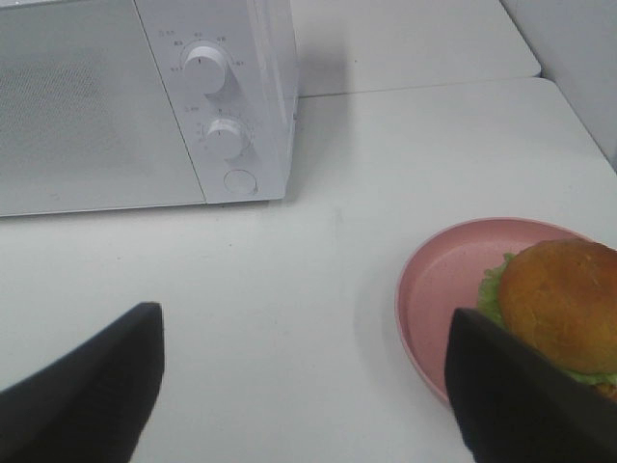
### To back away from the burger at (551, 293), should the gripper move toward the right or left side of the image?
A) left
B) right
A

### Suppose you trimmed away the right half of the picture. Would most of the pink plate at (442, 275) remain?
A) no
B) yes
A

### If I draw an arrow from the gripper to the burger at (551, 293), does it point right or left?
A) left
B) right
B

